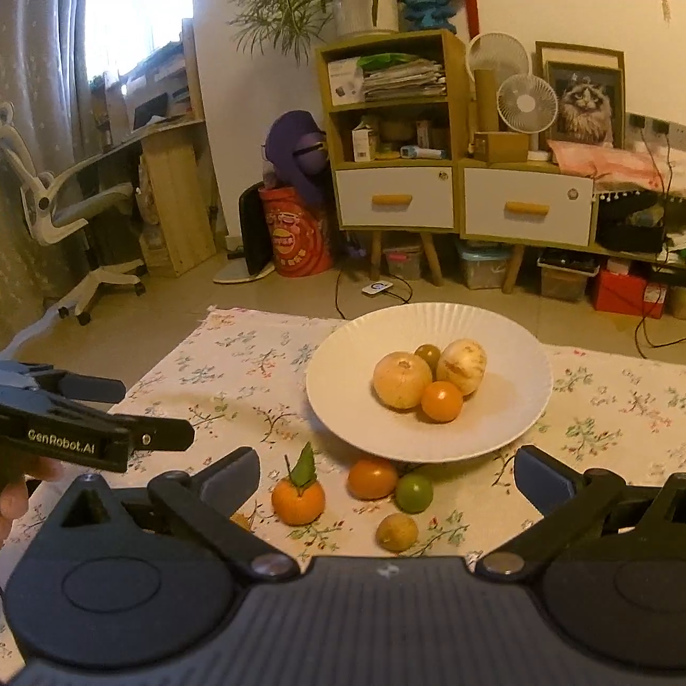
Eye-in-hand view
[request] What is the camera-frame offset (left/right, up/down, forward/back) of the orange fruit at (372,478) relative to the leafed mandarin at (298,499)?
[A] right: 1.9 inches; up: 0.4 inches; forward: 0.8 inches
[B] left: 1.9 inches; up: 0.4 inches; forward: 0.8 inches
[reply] [A]
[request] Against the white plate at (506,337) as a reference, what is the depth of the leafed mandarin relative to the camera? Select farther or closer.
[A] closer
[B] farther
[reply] [A]
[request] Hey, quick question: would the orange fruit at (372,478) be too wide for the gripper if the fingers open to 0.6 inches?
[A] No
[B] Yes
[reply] [B]
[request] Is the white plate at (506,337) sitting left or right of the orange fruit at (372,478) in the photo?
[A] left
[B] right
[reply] [B]
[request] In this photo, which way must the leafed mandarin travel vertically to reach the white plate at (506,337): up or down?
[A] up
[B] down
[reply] [A]
